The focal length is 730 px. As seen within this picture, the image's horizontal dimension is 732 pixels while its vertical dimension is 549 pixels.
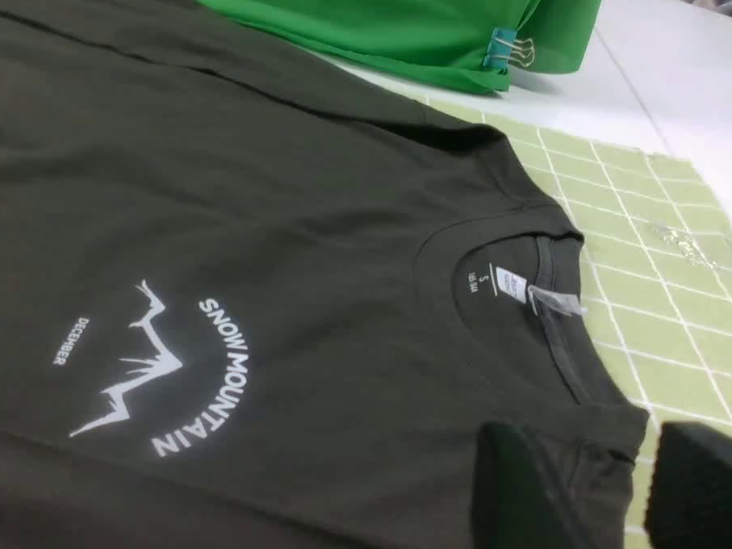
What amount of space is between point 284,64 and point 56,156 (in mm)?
226

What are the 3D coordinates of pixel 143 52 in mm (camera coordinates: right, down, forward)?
(-158, -157, 515)

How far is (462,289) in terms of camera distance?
41.0cm

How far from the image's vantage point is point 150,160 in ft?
1.363

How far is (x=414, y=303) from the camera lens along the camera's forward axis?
386mm

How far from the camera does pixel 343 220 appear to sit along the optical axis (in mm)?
426

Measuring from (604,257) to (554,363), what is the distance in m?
0.138

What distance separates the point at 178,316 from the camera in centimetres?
32.7

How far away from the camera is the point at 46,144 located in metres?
0.395

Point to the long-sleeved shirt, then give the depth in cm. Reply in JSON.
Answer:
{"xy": [42, 182], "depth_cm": 36.9}

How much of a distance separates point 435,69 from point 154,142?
29.8 centimetres

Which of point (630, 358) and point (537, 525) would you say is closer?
point (537, 525)

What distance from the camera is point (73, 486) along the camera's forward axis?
0.248 meters

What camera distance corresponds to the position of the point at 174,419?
11.12 inches

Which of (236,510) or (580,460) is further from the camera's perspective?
(580,460)

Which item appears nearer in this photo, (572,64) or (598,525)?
(598,525)

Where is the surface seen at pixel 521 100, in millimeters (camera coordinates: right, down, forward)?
(141, -158, 674)
